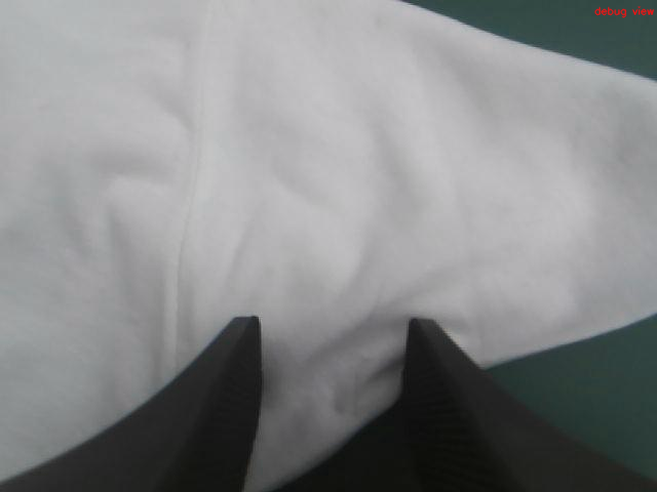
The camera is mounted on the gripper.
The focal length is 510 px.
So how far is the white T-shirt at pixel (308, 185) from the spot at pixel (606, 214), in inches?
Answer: Around 2.9 inches.
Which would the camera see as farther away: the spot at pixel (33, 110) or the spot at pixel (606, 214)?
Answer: The spot at pixel (33, 110).
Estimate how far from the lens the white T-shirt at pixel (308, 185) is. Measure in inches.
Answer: Around 5.3 inches.
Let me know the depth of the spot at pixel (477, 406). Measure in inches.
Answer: Around 3.2 inches.
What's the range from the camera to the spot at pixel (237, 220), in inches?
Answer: Around 5.3 inches.
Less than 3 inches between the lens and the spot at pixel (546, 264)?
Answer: No.
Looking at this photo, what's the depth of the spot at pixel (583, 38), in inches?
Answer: Around 5.4 inches.
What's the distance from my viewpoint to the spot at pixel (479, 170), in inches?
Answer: Around 5.1 inches.
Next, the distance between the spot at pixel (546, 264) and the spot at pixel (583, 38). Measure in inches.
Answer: Around 2.5 inches.
